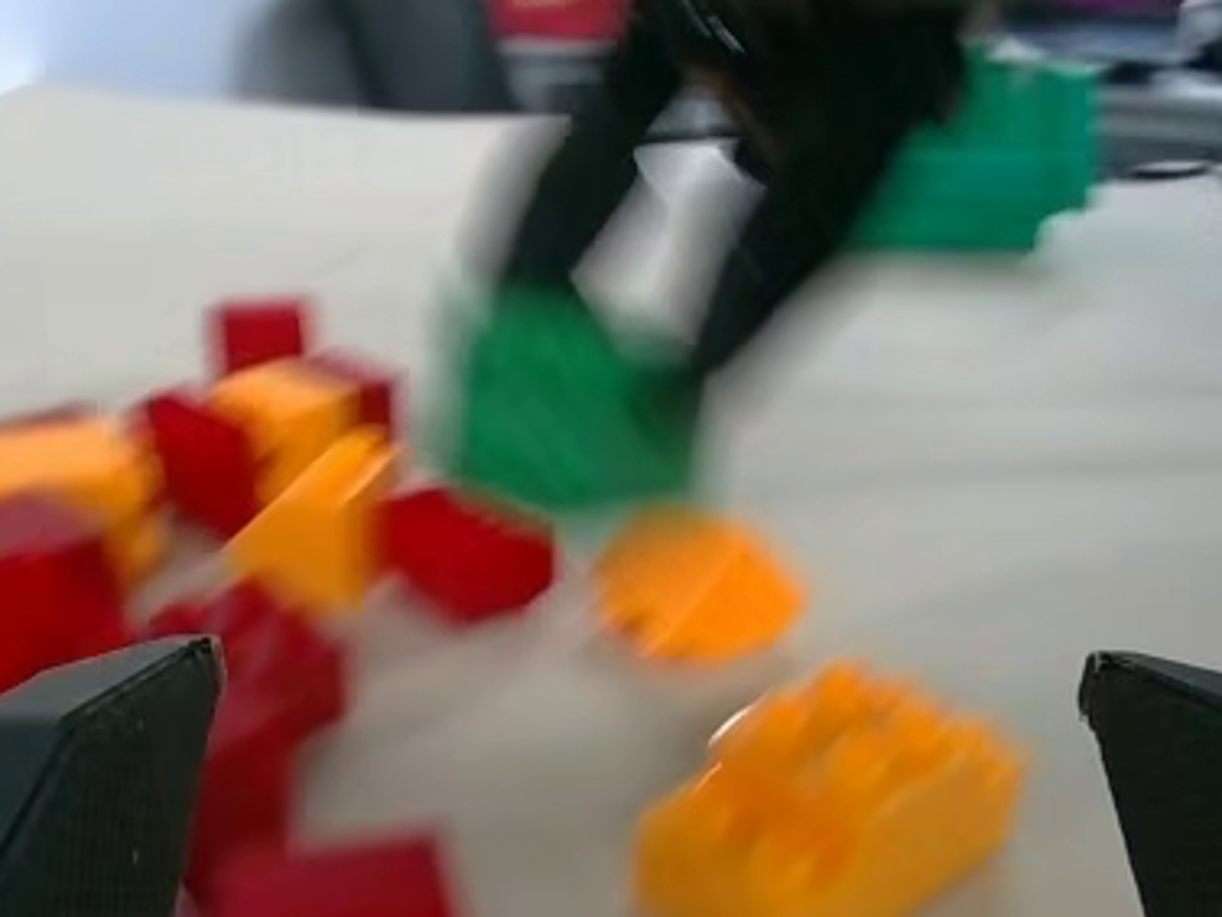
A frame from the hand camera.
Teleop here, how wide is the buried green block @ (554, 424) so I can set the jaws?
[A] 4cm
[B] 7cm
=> [A]
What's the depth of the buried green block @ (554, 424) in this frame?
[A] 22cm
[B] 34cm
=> [A]
